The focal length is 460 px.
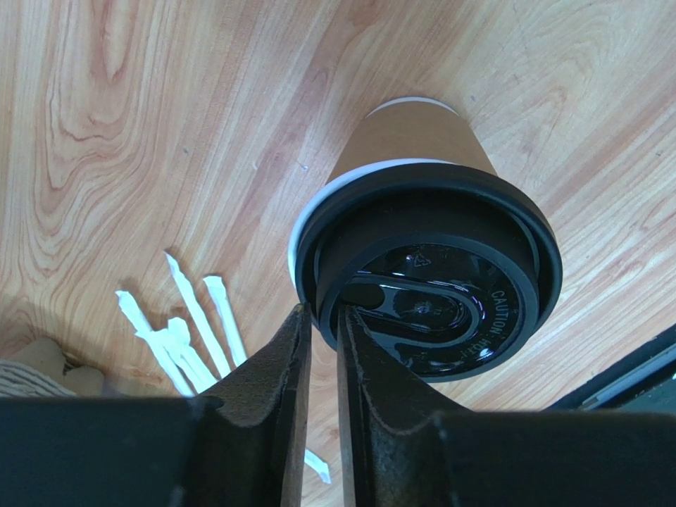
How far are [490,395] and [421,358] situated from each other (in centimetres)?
21.5

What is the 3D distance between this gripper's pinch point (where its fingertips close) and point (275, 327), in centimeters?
18.1

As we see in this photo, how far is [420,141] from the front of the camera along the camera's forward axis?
159 millimetres

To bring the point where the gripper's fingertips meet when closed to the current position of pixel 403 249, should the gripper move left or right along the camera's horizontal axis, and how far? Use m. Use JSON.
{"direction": "right", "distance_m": 0.024}

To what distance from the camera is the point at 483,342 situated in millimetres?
157

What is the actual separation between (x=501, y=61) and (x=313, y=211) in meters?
0.123

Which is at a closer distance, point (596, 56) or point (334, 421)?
point (596, 56)

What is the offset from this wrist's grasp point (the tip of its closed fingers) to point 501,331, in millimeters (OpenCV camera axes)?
(59, 5, 4)

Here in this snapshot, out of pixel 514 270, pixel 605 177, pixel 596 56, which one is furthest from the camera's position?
pixel 605 177

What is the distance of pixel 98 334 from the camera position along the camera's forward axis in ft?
1.122

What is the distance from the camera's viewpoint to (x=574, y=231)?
0.257 m

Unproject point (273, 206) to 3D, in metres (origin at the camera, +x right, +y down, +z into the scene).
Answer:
(-0.037, -0.027, 0.262)

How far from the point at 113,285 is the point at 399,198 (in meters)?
0.247

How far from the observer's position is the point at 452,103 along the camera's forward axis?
21.9cm

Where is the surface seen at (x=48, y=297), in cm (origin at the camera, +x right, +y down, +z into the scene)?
(-20.9, 3.2, 32.2)

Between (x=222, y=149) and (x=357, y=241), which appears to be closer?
(x=357, y=241)

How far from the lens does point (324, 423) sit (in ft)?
1.275

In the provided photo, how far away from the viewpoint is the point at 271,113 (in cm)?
22.9

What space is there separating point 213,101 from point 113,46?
2.04 inches

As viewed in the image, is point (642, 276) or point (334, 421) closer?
point (642, 276)

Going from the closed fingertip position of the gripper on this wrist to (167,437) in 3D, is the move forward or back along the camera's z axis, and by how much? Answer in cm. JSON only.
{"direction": "back", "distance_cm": 11.8}

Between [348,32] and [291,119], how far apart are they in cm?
4.9

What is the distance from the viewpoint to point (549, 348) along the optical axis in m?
0.314

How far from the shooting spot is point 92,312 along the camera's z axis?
12.91 inches

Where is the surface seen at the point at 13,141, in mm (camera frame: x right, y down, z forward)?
(-181, -62, 249)

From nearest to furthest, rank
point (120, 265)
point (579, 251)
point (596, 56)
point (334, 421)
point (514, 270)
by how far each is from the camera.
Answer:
point (514, 270)
point (596, 56)
point (579, 251)
point (120, 265)
point (334, 421)
